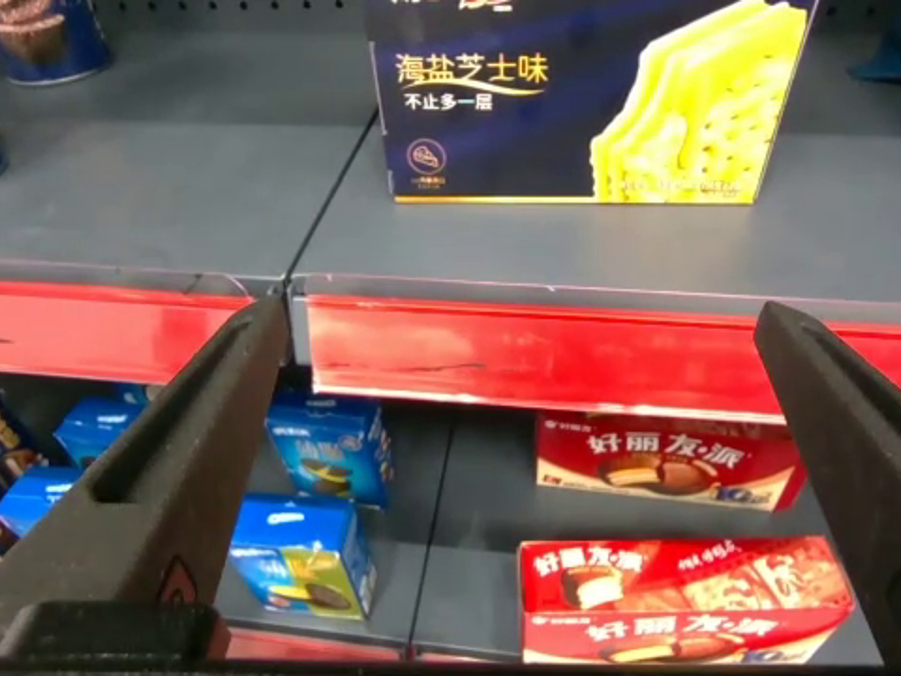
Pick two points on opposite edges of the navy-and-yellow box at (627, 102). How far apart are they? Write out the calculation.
Physical span ≈ 18.6 cm
Endpoints: (380, 102), (783, 102)
Span in the image = 783 − 380 = 403 px
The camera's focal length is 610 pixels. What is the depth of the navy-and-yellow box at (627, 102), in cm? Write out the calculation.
Depth = focal length × physical span / span in the image = 610 × 18.6 / 403 = 28.2 cm
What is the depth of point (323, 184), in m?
0.309
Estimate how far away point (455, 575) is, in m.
0.590
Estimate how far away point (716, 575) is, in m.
0.493
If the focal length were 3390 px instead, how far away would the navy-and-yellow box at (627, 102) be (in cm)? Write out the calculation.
Depth = focal length × physical span / span in the image = 3390 × 18.6 / 403 = 156.5 cm
